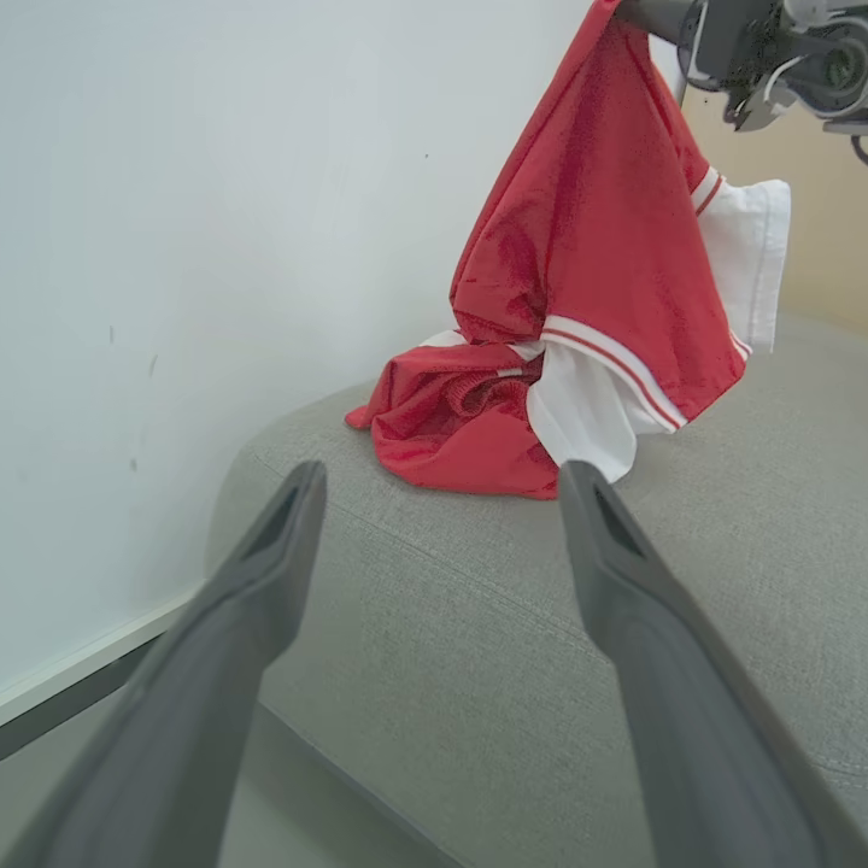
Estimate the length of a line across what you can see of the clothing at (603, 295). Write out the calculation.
Physical size ≈ 19.9 cm
Opposite edges: (477, 220), (740, 376)
Size in pixels = √((740 - 477)² + (376 - 220)²) = 306 px
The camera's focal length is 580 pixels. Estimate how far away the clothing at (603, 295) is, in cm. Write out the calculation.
Distance = focal length · physical size / size in pixels = 580 · 19.9 / 306 = 37.7 cm
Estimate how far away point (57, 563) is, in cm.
52.3
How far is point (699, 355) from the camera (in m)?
0.378
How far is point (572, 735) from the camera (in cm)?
33.9
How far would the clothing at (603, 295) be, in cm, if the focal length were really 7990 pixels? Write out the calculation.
Distance = focal length · physical size / size in pixels = 7990 · 19.9 / 306 = 519.6 cm
